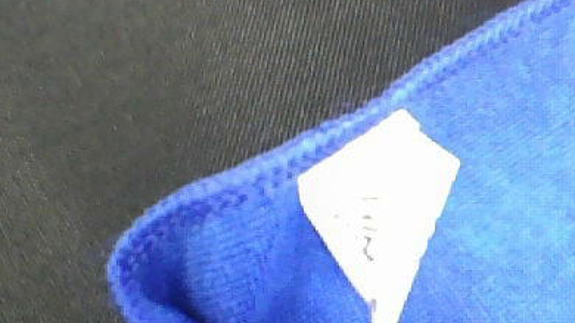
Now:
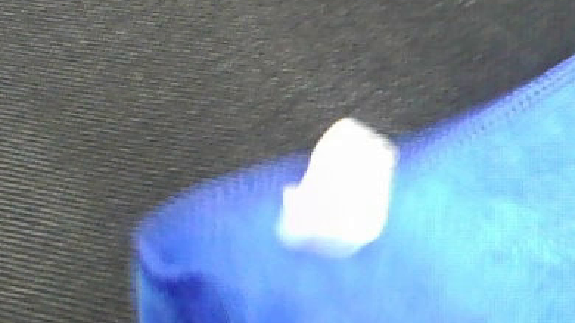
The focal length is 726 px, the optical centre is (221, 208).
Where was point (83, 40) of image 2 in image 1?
[79, 83]
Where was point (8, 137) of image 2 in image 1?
[9, 171]
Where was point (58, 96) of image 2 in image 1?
[55, 134]
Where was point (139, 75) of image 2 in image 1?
[129, 117]
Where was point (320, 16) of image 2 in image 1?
[292, 69]
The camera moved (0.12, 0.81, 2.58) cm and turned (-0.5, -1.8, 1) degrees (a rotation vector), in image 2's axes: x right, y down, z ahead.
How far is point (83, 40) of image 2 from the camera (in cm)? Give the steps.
In image 1: (79, 83)
Lens distortion: small
Corrected for the turn = (79, 83) rotated by (0.5, 1.8, -1) degrees = (100, 79)
Shift in y = 79 - 40 = 39 px
Pixels from centre = 79 - 208 = -129 px
Depth = (focal length · move down - pixels from centre · move ahead) / shift = (726 · 0.81 - (-129) · 2.58) / 39 = (588.06 - (-332.82)) / 39 = 920.88 / 39 = 23.6 cm
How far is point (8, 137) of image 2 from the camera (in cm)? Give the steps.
In image 1: (9, 171)
Lens distortion: small
Corrected for the turn = (9, 171) rotated by (0.5, 1.8, -1) degrees = (33, 168)
Shift in y = 168 - 137 = 31 px
Pixels from centre = 168 - 208 = -40 px
Depth = (focal length · move down - pixels from centre · move ahead) / shift = (726 · 0.81 - (-40) · 2.58) / 31 = (588.06 - (-103.2)) / 31 = 691.26 / 31 = 22.3 cm
